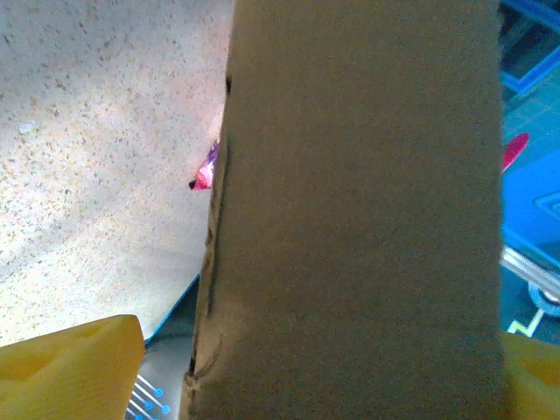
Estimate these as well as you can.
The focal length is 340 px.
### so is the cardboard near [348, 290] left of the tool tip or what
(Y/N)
N.

